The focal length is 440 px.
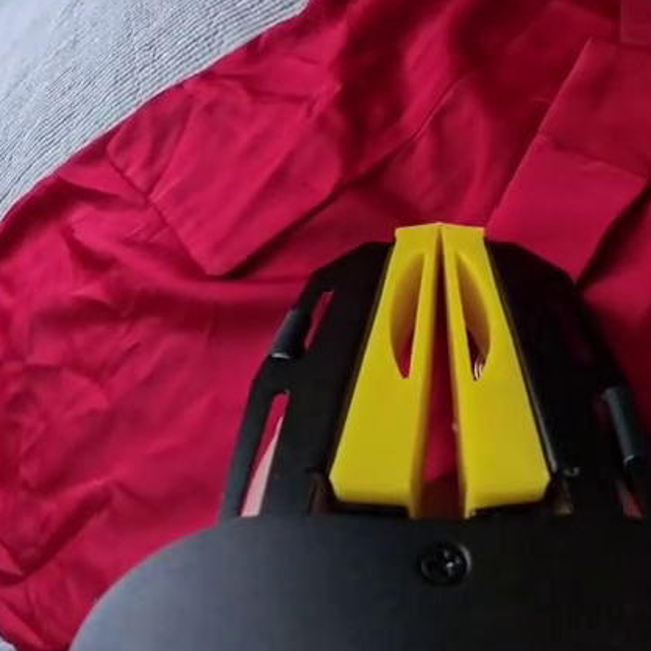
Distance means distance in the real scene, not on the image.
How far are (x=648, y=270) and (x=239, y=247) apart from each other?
0.628 ft

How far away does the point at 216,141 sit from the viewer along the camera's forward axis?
26.2cm

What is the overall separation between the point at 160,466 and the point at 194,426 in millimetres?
30

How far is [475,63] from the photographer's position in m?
0.198

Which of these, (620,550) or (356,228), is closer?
(620,550)

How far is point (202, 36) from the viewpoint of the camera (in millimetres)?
334

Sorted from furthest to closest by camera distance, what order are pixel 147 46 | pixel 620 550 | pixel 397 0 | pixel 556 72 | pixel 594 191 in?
pixel 147 46 → pixel 397 0 → pixel 556 72 → pixel 594 191 → pixel 620 550

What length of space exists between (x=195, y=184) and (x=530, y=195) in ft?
0.637

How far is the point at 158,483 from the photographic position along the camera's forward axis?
213mm

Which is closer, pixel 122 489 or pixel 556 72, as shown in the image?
pixel 556 72

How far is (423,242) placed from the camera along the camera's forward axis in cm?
11.0

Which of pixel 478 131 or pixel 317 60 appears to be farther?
pixel 317 60

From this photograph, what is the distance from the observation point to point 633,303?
133mm

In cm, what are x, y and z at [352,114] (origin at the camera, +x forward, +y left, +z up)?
(22.0, -1.1, 11.2)

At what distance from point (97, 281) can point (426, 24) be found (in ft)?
0.848

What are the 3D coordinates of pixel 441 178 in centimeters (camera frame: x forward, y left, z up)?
(19.5, -5.4, 6.9)

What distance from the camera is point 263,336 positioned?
21.0 centimetres

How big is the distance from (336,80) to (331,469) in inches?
8.77

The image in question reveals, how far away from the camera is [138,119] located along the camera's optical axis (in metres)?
0.299

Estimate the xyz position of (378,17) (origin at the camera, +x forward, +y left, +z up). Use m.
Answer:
(0.225, -0.024, 0.186)

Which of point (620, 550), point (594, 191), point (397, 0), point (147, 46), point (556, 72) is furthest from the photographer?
point (147, 46)

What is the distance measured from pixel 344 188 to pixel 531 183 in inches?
3.68

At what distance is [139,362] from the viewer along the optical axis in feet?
0.783
